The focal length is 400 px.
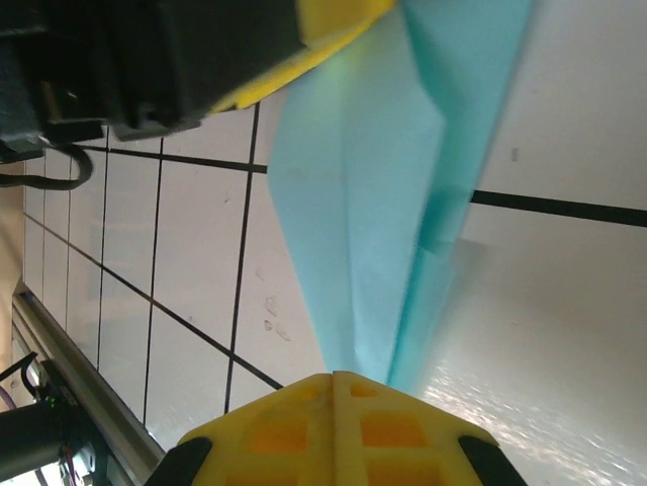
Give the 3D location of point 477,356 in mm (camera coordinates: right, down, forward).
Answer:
(48, 34, 124)

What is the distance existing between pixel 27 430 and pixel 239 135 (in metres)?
0.372

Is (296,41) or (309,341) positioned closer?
(296,41)

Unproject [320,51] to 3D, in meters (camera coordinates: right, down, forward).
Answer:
(-0.001, -0.056, 0.113)

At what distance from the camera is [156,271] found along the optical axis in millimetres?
275

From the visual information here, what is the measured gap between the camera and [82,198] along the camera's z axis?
0.379 meters

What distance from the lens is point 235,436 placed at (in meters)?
0.064

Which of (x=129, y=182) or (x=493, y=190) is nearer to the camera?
(x=493, y=190)

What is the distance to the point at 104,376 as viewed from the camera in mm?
351

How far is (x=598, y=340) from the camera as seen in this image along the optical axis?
10.3 cm

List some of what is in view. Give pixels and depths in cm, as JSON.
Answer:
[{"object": "narrowing paper", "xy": [374, 203], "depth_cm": 14.9}]

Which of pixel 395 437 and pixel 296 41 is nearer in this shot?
pixel 395 437

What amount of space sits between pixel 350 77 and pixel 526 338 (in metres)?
0.111

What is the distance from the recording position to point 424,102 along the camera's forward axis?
0.134 meters

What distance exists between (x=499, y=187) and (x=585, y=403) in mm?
63

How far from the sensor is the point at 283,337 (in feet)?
0.610

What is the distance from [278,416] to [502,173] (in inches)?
3.65

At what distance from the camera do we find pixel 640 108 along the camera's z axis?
9.5 cm
